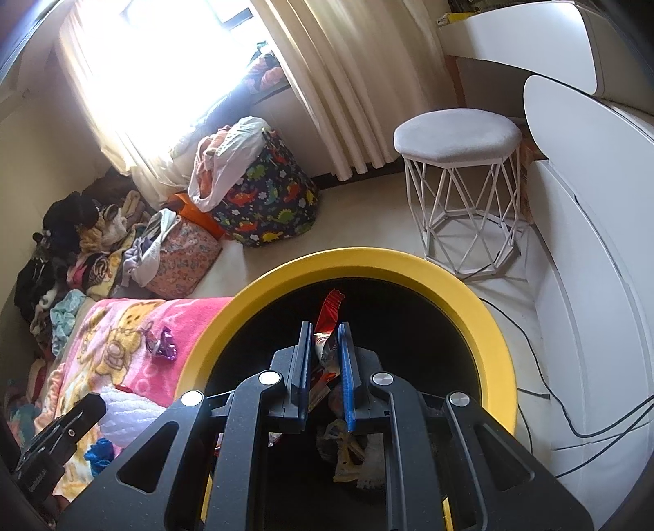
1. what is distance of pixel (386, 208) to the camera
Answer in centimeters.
108.5 centimeters or so.
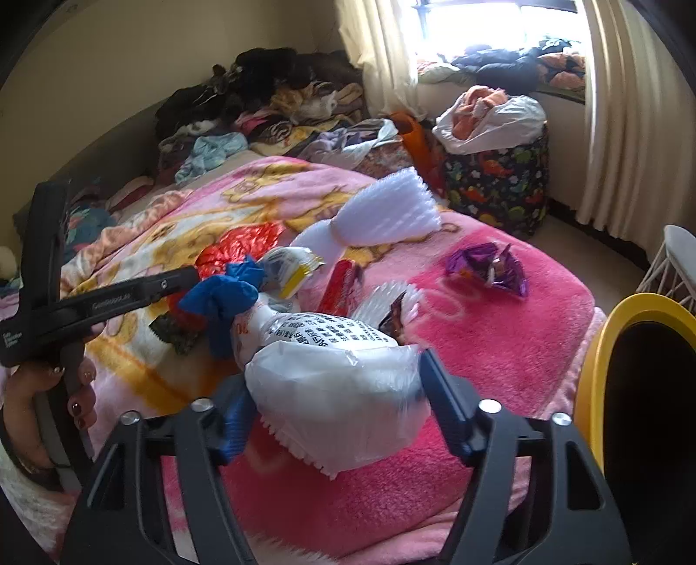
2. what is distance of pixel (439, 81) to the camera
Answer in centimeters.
117.6 centimeters or so.
